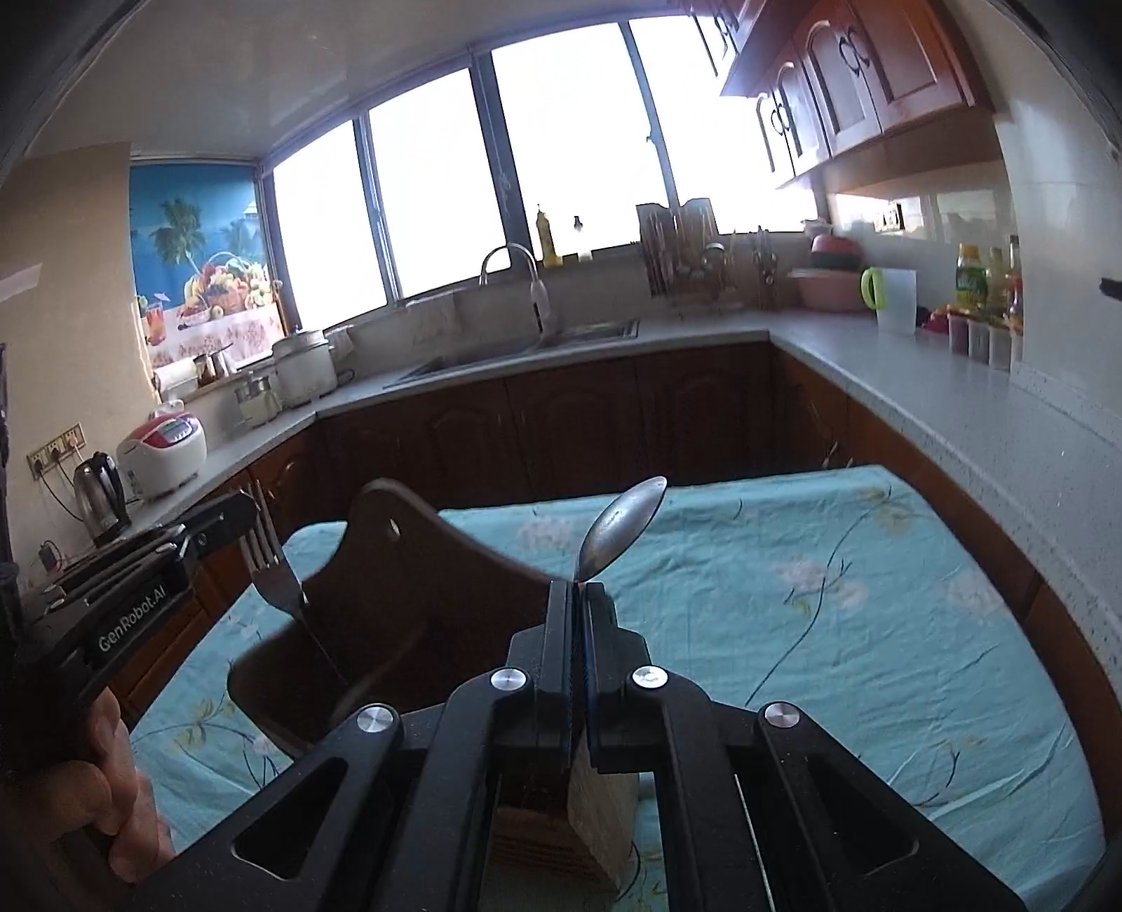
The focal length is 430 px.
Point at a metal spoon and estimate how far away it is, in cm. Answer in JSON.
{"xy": [629, 514], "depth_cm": 12.5}
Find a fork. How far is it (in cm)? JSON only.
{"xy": [271, 571], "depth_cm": 16.1}
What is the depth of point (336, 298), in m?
1.812
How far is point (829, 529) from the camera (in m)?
0.331
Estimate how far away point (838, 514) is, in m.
0.343
